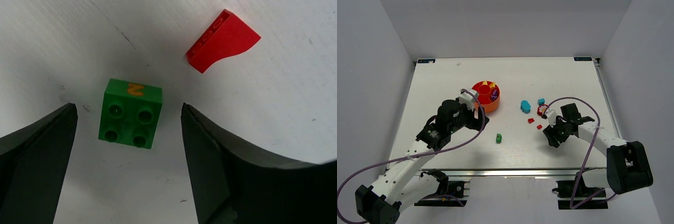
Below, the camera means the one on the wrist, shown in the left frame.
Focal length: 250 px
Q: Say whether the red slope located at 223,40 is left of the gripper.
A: No
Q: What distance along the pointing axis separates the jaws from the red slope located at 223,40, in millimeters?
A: 11mm
